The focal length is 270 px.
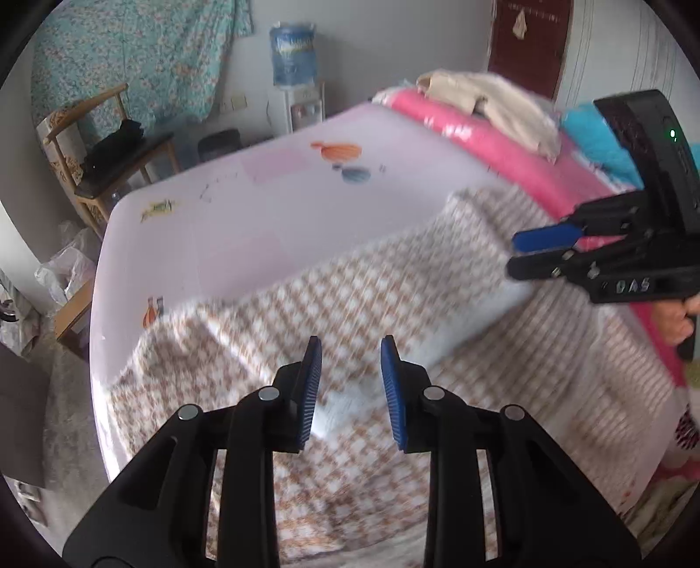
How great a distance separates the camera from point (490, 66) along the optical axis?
73.16 inches

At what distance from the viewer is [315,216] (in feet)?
0.969

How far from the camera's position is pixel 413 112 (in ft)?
1.562

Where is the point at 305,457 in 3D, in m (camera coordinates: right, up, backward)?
(-0.026, -0.101, -0.127)

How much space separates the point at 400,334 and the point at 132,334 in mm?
245

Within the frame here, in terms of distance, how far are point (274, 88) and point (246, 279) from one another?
4.950 feet

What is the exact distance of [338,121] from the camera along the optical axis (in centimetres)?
45.9

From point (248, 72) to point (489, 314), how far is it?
1.704 meters

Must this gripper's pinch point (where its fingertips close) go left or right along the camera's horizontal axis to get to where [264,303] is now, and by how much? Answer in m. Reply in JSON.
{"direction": "left", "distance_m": 0.060}

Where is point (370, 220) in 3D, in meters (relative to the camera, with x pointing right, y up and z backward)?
(0.021, 0.064, -0.290)

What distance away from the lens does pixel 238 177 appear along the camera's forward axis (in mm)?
355

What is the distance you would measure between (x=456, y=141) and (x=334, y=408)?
0.462 metres

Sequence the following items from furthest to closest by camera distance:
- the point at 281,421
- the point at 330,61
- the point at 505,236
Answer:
the point at 330,61, the point at 505,236, the point at 281,421

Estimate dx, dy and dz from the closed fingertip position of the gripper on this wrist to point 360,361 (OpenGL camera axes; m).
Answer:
(0.006, -0.015, -0.027)

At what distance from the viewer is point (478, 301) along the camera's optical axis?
0.185m

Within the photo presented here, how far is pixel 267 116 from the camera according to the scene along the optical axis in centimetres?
141.3

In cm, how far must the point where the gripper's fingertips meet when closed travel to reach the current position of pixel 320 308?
5.2

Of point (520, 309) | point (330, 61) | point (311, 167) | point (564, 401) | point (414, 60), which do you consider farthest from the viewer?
point (414, 60)

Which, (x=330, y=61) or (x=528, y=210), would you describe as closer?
(x=528, y=210)

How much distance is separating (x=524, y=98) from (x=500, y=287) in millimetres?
526

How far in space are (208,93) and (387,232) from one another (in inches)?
58.80

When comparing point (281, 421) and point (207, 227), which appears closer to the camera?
point (281, 421)

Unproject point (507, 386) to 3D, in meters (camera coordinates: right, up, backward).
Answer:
(0.105, -0.072, -0.148)

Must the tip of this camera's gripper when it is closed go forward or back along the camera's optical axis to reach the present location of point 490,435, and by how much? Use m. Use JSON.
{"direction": "back", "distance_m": 0.068}

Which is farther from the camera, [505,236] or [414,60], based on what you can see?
[414,60]

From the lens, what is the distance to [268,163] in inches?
14.92

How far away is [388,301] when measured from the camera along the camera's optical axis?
7.06 inches
